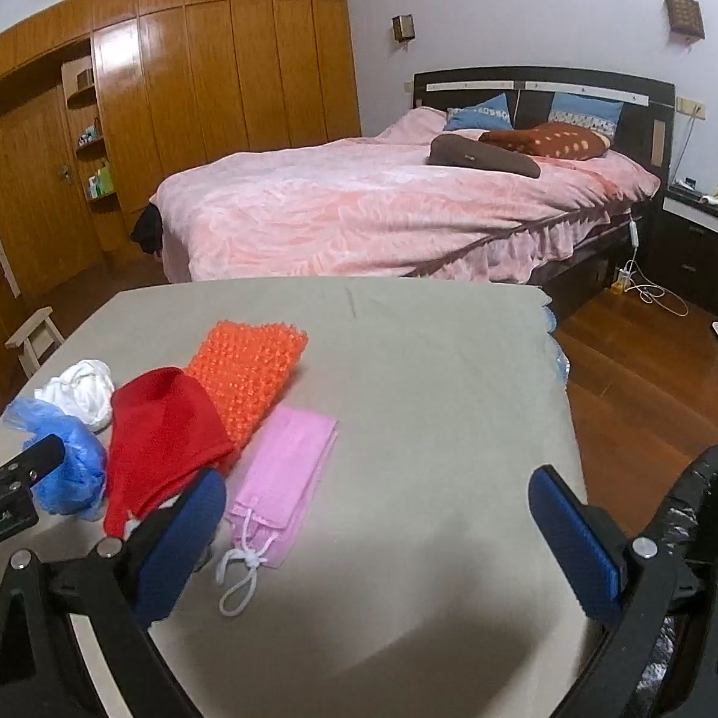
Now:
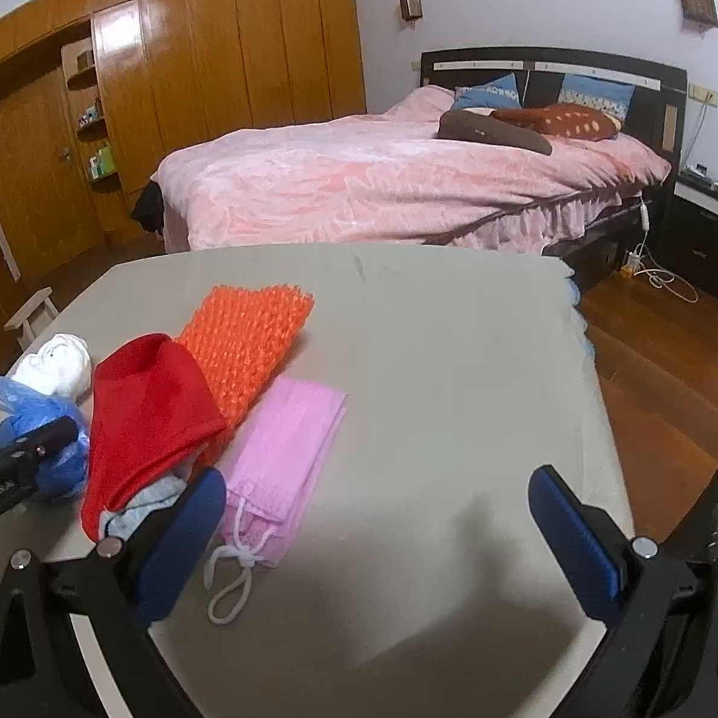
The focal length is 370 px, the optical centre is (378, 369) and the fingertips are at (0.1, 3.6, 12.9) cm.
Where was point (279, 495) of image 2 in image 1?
[280, 506]
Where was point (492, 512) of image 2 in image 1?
[469, 525]
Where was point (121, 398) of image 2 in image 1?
[139, 422]
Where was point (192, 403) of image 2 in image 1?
[204, 428]
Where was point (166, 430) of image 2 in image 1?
[183, 452]
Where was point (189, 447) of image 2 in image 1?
[202, 466]
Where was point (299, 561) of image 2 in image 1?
[297, 563]
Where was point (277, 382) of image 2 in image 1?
[277, 410]
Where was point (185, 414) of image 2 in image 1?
[199, 438]
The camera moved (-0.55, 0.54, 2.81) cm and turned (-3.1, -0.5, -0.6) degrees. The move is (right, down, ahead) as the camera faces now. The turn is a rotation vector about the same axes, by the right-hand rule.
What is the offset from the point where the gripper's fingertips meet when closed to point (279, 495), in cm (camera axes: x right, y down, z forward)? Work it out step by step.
In image 1: (280, 506)
Lens distortion: too large to triangulate
Estimated depth ≈ 14.5 cm
Right of the camera ≈ -4.1 cm
Down from the camera ≈ 5.3 cm
Offset = (right, down, depth) - fingertips = (-4.1, 5.3, 14.5) - (0.1, 3.6, 12.9) = (-4.2, 1.7, 1.6) cm
Between the fingers? no
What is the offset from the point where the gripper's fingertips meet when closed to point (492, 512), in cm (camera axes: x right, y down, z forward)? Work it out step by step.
In image 1: (469, 525)
Lens distortion: too large to triangulate
Estimated depth ≈ 14.6 cm
Right of the camera ≈ 4.9 cm
Down from the camera ≈ 6.2 cm
Offset = (right, down, depth) - fingertips = (4.9, 6.2, 14.6) - (0.1, 3.6, 12.9) = (4.8, 2.6, 1.7) cm
Between the fingers? no
